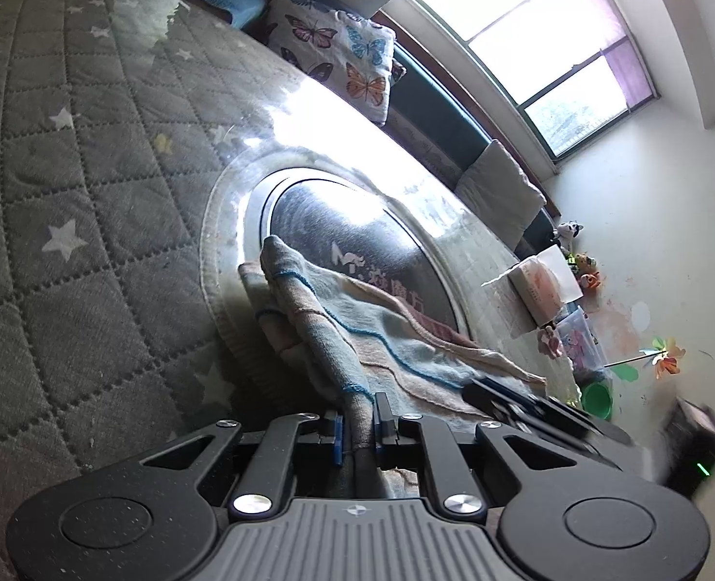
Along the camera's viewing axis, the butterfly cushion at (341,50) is 121.3cm out.
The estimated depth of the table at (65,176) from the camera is 13.8cm.
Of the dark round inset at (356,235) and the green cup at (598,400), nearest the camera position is the dark round inset.
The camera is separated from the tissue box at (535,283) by 60.0cm.
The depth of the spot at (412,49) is 175.4cm.
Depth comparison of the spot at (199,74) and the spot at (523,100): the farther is the spot at (523,100).
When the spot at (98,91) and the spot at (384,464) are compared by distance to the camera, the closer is the spot at (384,464).
